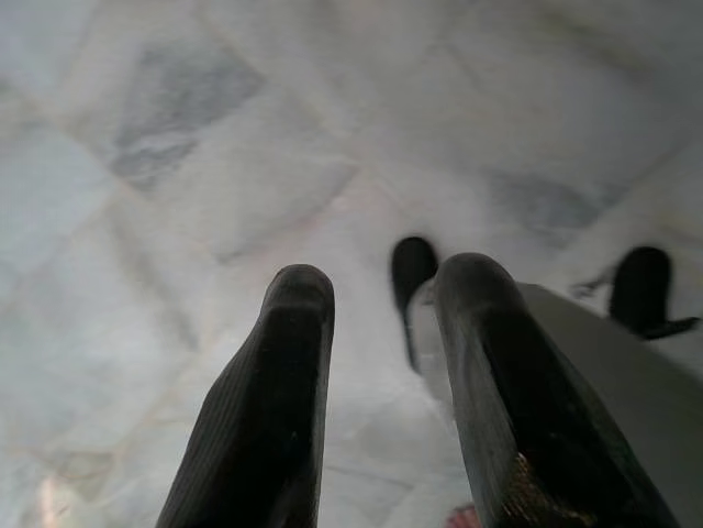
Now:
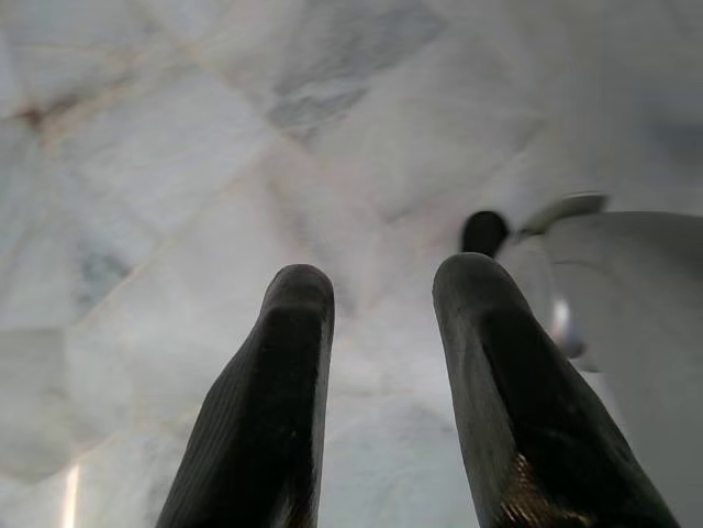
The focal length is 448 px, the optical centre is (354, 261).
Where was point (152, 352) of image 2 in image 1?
[18, 386]
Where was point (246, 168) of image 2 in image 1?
[94, 215]
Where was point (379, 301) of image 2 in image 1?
[219, 337]
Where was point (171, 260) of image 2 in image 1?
[32, 300]
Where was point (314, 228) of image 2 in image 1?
[157, 269]
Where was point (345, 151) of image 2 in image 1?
[181, 198]
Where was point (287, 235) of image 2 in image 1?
[133, 276]
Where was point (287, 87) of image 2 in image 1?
[126, 140]
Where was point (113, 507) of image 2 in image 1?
out of view
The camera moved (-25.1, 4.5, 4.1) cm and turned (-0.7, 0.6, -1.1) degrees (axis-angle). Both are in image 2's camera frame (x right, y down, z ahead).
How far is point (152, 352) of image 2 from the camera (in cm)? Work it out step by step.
Same point in image 1: (18, 386)
Lens distortion: small
Without the rotation = (18, 386) rotated by (0.7, -0.6, 1.1) degrees = (9, 375)
Disparity in x = 9 - 152 = -143 px
Pixels from centre = 9 - 354 = -345 px
Depth = (focal length * move right - pixels from centre * move ahead) / disparity = (448 * (-25.1) - (-345) * 4.1) / (-143) = (-11244.8 - (-1414.5)) / (-143) = -9830.3 / (-143) = 68.7 cm
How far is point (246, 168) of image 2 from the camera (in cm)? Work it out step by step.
Same point in image 1: (94, 215)
Lens distortion: small
Without the rotation = (94, 215) rotated by (0.7, -0.6, 1.1) degrees = (88, 204)
Disparity in x = 88 - 246 = -158 px
Pixels from centre = 88 - 354 = -266 px
Depth = (focal length * move right - pixels from centre * move ahead) / disparity = (448 * (-25.1) - (-266) * 4.1) / (-158) = (-11244.8 - (-1090.6)) / (-158) = -10154.2 / (-158) = 64.3 cm
